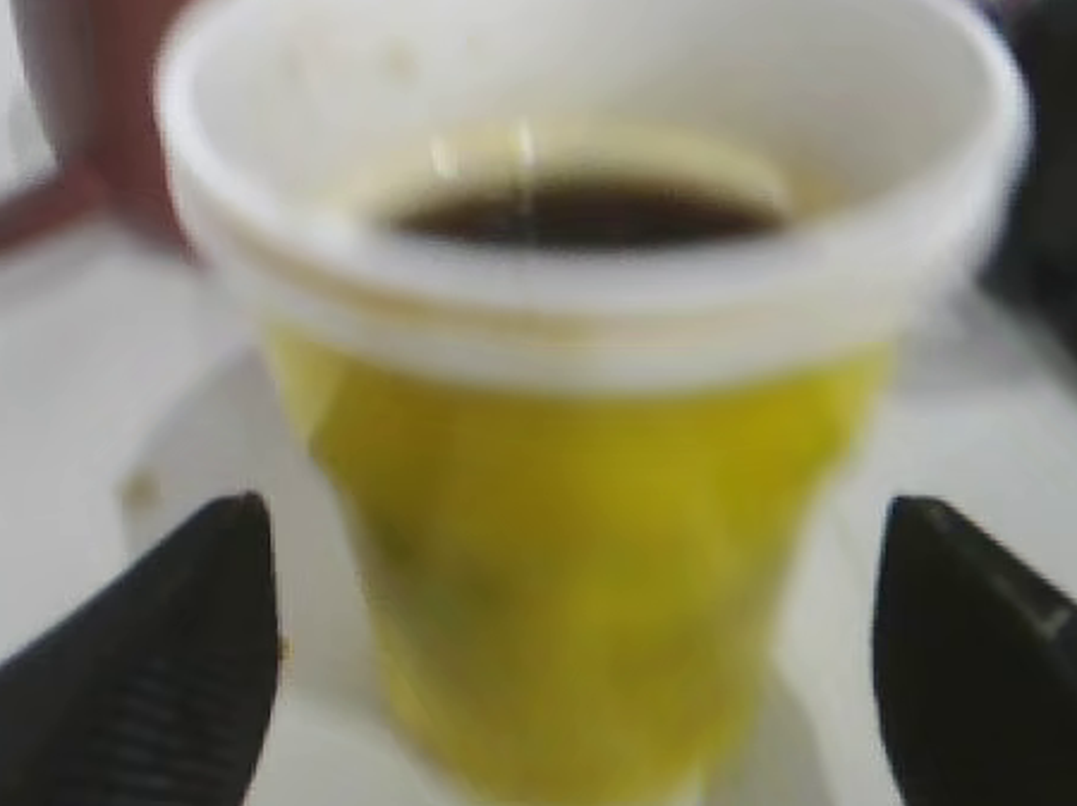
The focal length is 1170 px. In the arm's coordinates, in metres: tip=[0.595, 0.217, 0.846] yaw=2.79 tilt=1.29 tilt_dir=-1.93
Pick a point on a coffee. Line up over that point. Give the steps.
Coffee: at (587, 216)
Going straight down, the gripper lands at: (560, 755)
Offset right in the picture ≈ 0.001 m
Offset up in the picture ≈ 0.031 m
Picture right, in the arm's axes = (cos(yaw), sin(yaw)) = (cos(2.79), sin(2.79)) = (-0.939, 0.344)
Picture up, in the arm's axes = (-sin(yaw), cos(yaw)) = (-0.344, -0.939)
Move = offset right × picture right + offset up × picture up = 0.001 × (-0.939, 0.344) + 0.031 × (-0.344, -0.939) = (-0.012, -0.029) m
Goal = tip + move = (0.595, 0.217) + (-0.012, -0.029) = (0.583, 0.188) m
Distance to move = √((-0.012)² + (-0.029)²) = 0.031 m
Already lined up (within 0.02 m)? 0.031 ≥ 0.02, so no
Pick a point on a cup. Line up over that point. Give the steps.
Cup: at (592, 352)
Going straight down, the gripper lands at: (560, 755)
Offset right in the picture ≈ -0.001 m
Offset up in the picture ≈ -0.018 m (measured in the arm's xy plane; from this camera angle, the point appears above the landing spot)
Picture right, in the arm's axes = (cos(yaw), sin(yaw)) = (cos(2.79), sin(2.79)) = (-0.939, 0.344)
Picture up, in the arm's axes = (-sin(yaw), cos(yaw)) = (-0.344, -0.939)
Move = offset right × picture right + offset up × picture up = -0.001 × (-0.939, 0.344) + (-0.018) × (-0.344, -0.939) = (0.007, 0.017) m
Goal = tip + move = (0.595, 0.217) + (0.007, 0.017) = (0.602, 0.234) m
Distance to move = √(0.007² + 0.017²) = 0.018 m
Already lined up (within 0.02 m)? 0.018 < 0.02, so yes
